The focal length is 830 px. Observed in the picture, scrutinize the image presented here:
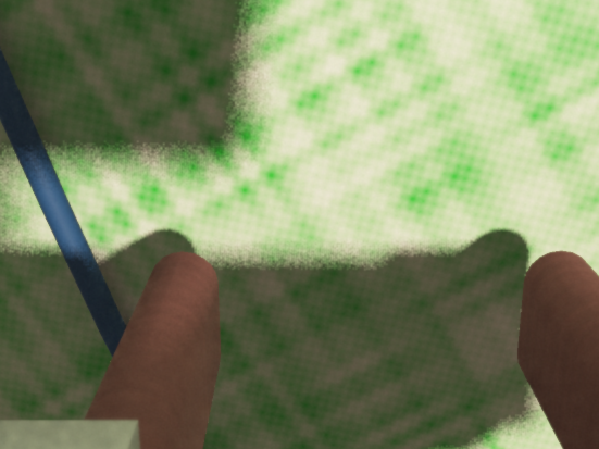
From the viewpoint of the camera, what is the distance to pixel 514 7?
0.411 ft

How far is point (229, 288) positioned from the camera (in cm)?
14.4

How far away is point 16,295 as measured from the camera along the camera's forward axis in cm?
14.5

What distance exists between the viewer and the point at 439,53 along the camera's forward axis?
0.128 meters

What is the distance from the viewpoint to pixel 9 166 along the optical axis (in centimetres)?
13.6

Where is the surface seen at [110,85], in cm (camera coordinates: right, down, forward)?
(-3.0, -2.2, 13.1)

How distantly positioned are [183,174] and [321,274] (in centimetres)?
2.9

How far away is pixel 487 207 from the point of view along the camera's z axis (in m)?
0.137

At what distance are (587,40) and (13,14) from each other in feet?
0.290

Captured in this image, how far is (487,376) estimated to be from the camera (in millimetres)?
150

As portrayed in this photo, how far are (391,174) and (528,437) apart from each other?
59 millimetres

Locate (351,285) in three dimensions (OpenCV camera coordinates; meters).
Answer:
(0.009, 0.011, 0.143)

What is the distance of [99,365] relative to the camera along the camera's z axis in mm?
150

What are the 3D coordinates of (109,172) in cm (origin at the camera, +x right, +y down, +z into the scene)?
(-3.1, -0.9, 13.6)

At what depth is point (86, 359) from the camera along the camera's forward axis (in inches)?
5.90
